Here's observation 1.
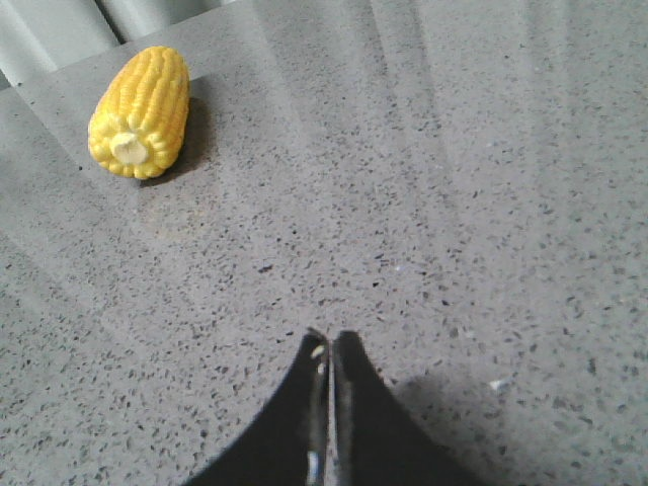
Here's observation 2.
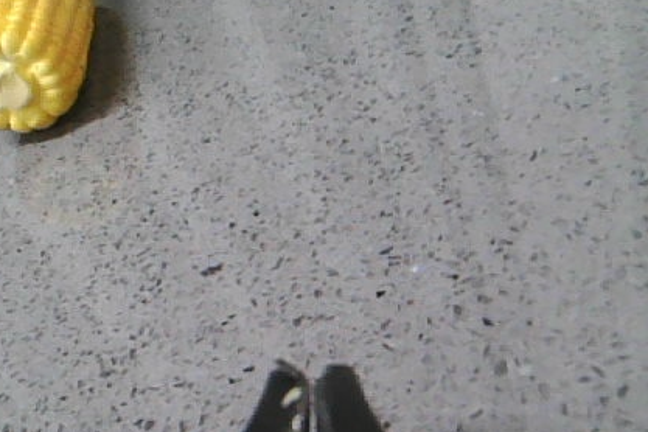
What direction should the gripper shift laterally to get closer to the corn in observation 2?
left

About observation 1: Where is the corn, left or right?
left

